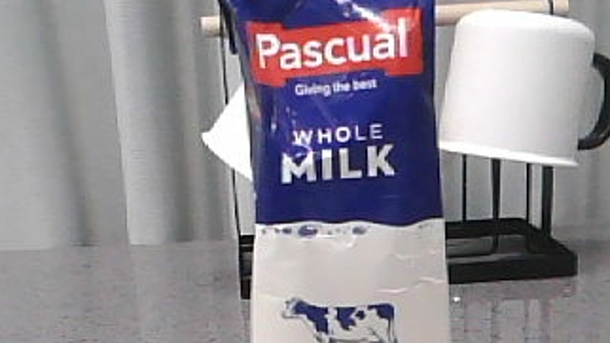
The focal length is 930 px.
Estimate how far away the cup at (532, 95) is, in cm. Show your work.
True span ≈ 8.6 cm
Edge pixels: (522, 159), (546, 15)
Span in the image = √((546 − 522)² + (159 − 15)²) = 146 px
Distance = focal length × true span ÷ span in the image = 930 × 8.6 ÷ 146 = 54.8 cm
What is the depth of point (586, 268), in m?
0.66
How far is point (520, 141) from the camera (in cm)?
56.7
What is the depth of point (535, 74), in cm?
55.9
